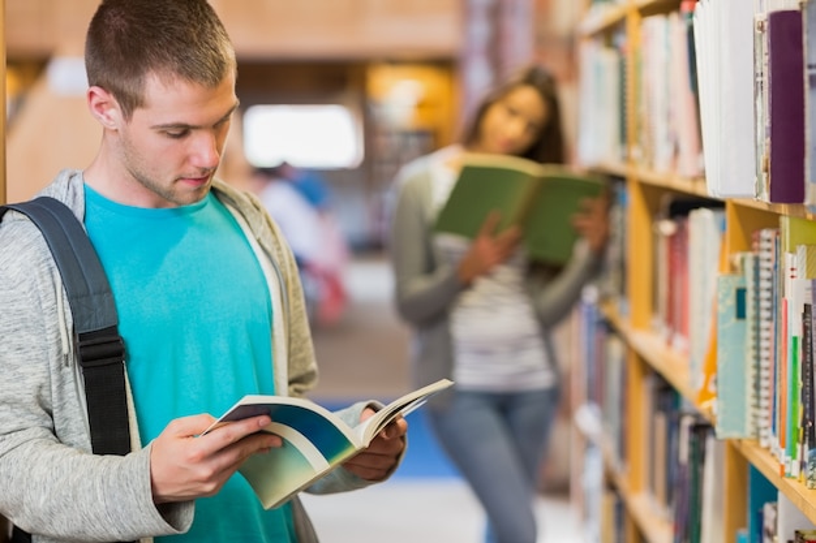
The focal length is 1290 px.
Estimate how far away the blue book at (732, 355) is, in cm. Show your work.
Endpoints: (731, 273), (730, 438)
Real size ≈ 27.3 cm
Apparent size = √((731 - 730)² + (438 - 273)²) = 165 px
Depth = focal length · real size / apparent size = 1290 · 27.3 / 165 = 213.4 cm
